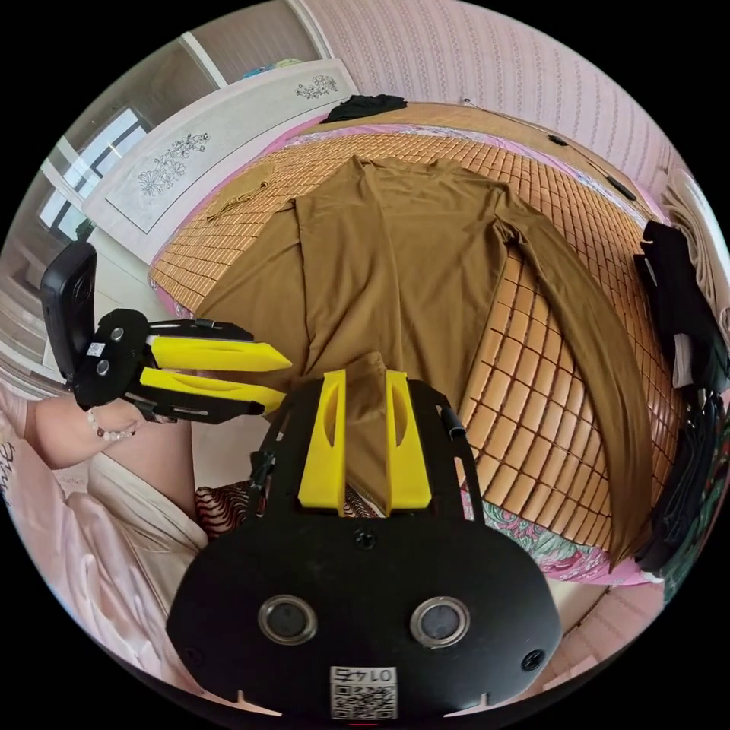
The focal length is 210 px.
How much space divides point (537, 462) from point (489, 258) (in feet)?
0.752

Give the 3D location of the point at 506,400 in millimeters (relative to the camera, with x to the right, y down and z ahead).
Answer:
(131, 25, 175)

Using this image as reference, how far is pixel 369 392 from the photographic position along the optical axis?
7.86 inches

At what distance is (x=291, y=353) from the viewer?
0.762 ft

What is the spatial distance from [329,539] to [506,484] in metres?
0.185

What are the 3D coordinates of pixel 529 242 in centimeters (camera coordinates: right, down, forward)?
(20.3, -16.2, 18.8)

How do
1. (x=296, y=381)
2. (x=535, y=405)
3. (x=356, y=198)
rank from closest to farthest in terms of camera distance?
(x=535, y=405), (x=296, y=381), (x=356, y=198)

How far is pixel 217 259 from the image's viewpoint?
34.7cm

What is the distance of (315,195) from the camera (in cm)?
31.9

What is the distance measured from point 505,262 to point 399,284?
0.132 m

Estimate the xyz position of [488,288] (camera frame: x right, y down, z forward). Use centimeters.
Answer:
(13.4, -9.3, 20.1)

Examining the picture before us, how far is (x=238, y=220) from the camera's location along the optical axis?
37.9cm

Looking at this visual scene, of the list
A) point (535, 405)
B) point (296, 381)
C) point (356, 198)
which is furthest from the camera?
point (356, 198)

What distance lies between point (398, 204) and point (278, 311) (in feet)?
0.820

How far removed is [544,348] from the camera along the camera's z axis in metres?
0.176

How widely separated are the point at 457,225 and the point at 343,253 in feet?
0.546

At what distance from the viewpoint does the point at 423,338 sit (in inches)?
7.96

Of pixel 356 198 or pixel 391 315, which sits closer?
pixel 391 315

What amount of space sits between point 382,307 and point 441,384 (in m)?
0.100

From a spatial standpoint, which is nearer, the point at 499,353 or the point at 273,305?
the point at 499,353

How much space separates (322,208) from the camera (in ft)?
0.972

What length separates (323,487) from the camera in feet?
0.202

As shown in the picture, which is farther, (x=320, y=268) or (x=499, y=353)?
(x=320, y=268)
